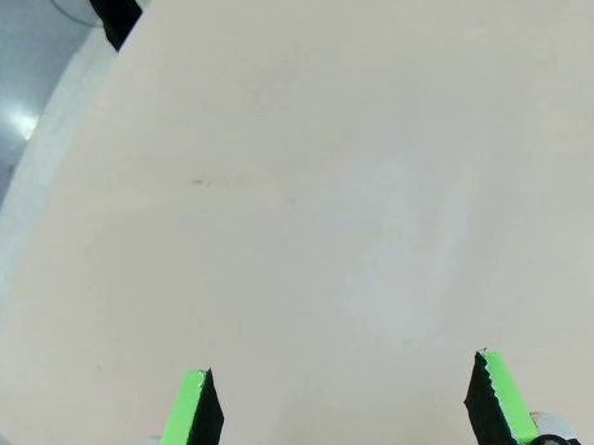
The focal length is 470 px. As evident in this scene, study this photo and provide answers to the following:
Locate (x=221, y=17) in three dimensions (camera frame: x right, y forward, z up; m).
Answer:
(-0.084, 0.481, 0.227)

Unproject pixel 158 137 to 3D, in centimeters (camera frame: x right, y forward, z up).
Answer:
(-13.9, 45.4, 8.6)

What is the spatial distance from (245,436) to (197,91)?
0.331 m

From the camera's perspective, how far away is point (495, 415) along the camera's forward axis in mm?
109

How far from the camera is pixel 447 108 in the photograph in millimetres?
401

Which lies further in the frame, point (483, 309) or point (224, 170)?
point (224, 170)

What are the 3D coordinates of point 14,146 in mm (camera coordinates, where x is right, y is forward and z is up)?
(-1156, 1675, 330)

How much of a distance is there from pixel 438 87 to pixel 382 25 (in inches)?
3.57

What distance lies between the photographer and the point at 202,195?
1.396 feet

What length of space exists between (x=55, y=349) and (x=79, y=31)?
1.760m

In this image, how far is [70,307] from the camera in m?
0.426

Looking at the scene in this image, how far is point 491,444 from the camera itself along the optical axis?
10.9 centimetres

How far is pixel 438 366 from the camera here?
34.5cm

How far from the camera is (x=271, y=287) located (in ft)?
1.277

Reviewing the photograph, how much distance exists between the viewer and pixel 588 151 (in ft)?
1.195

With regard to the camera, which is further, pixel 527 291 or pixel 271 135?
pixel 271 135

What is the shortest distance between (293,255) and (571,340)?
0.244 meters

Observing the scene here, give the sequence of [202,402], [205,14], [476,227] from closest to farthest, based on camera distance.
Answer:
[202,402]
[476,227]
[205,14]

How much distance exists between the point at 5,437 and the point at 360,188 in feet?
1.495

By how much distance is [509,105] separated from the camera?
0.390 m

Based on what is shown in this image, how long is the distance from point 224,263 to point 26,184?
5.156 ft

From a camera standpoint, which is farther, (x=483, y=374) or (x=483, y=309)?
(x=483, y=309)

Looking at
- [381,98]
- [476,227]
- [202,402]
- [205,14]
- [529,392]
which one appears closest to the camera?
[202,402]
